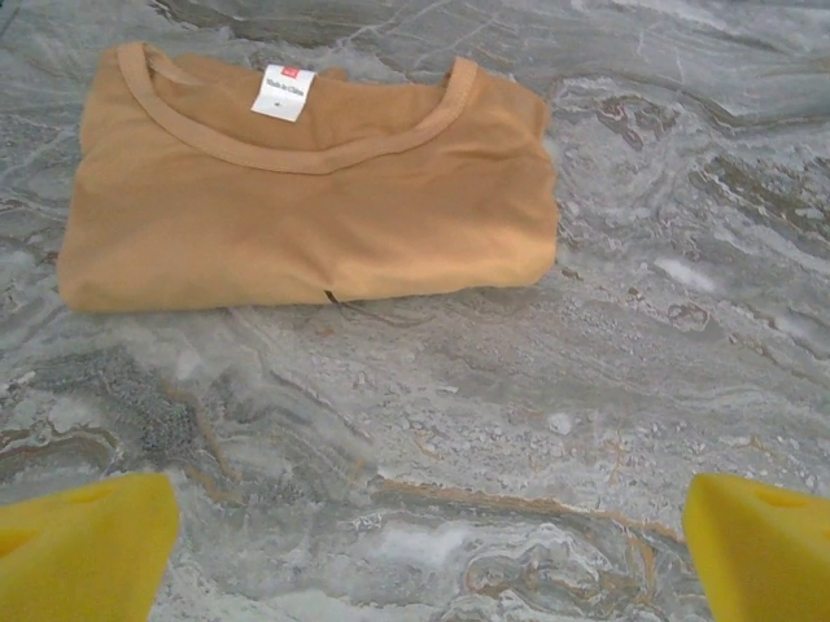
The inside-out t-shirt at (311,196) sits 0.261 metres from the camera.
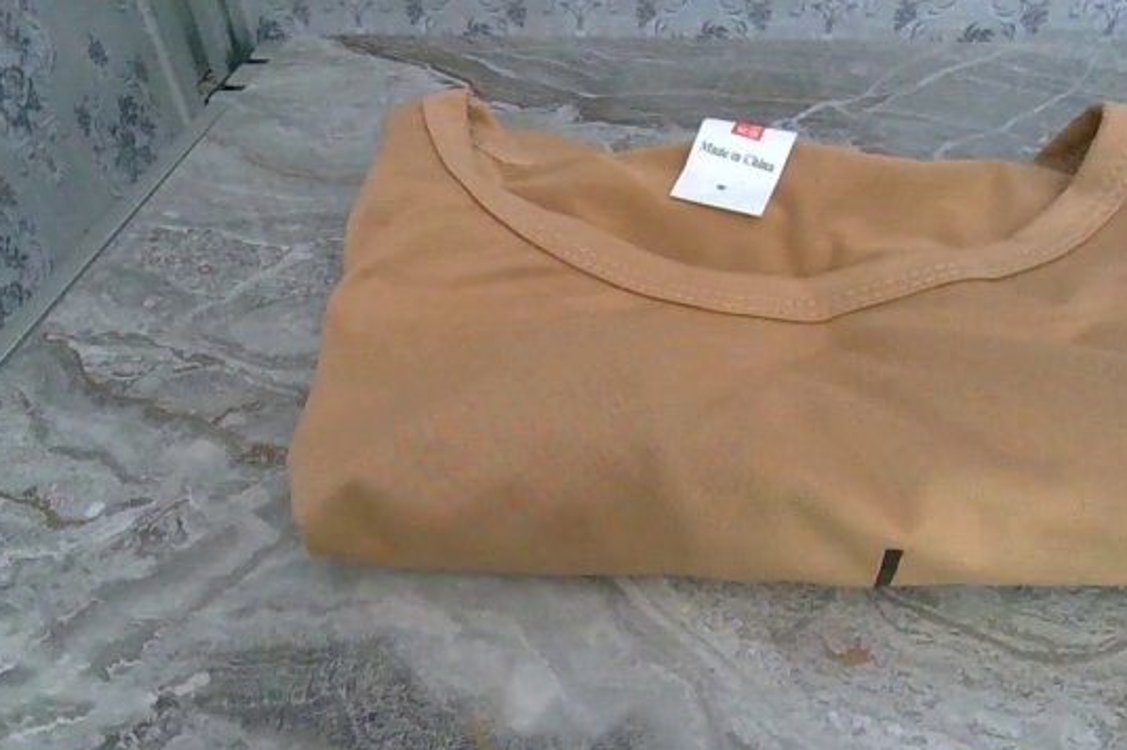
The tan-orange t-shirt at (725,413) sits 0.172 metres from the camera.
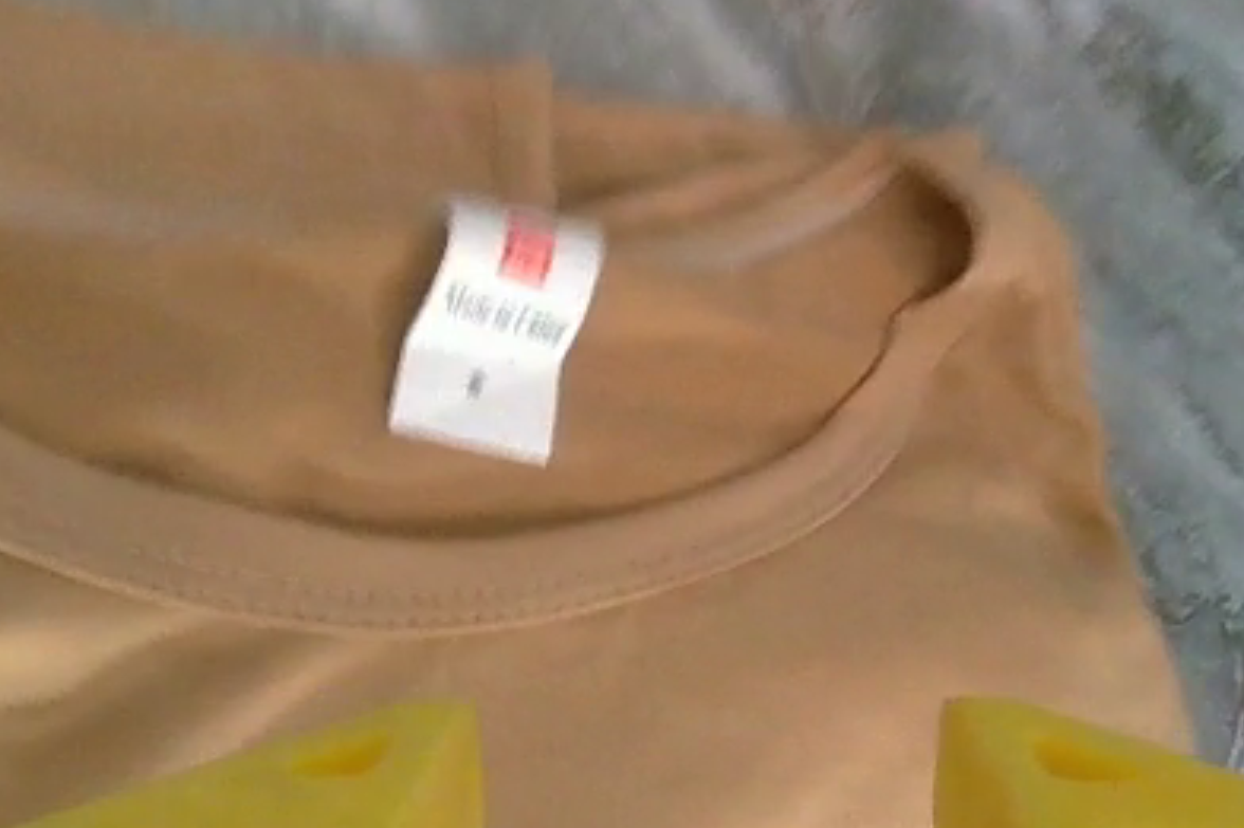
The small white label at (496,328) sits 0.174 metres from the camera.
